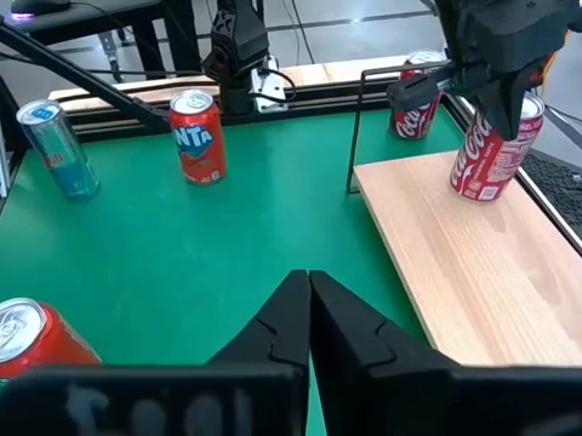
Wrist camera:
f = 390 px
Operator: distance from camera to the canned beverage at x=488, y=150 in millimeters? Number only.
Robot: 431
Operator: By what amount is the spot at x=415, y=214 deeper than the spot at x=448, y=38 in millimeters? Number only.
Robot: 109
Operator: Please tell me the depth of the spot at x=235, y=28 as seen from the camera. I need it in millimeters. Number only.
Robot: 540
